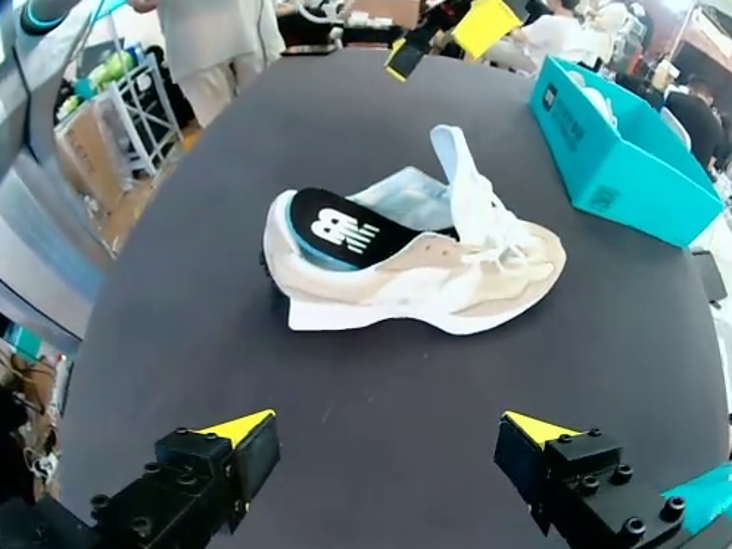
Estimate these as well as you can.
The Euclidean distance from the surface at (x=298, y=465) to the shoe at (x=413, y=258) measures 194 mm.
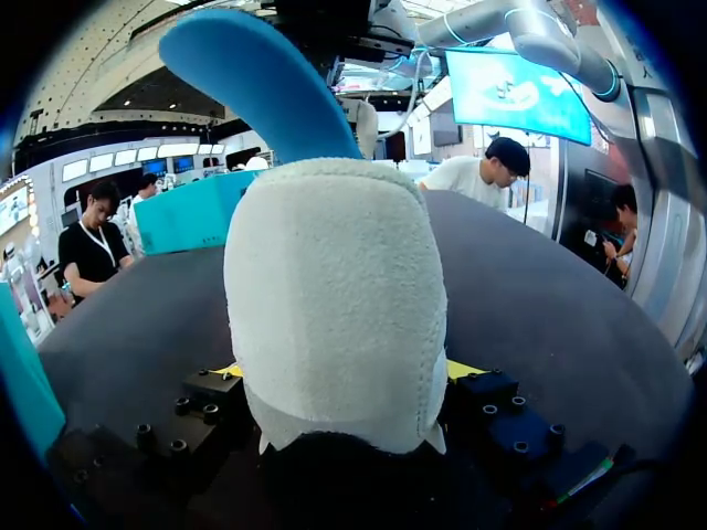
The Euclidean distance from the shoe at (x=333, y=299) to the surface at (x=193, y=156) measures 8067 mm.
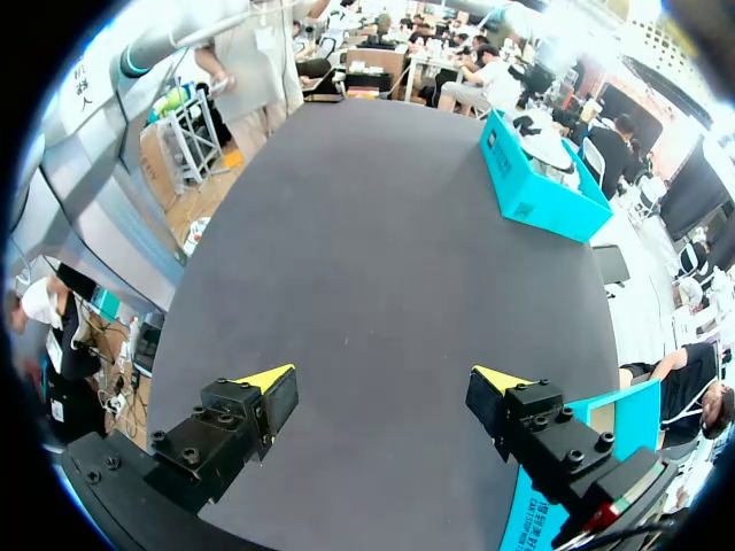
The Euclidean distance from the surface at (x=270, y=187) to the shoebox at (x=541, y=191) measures 587 mm.
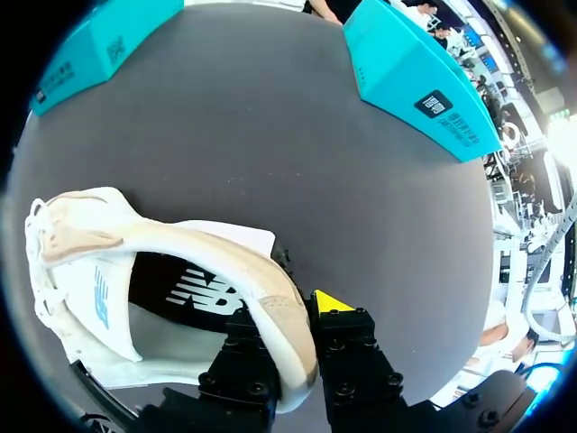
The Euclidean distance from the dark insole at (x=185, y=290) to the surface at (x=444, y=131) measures 443 mm.
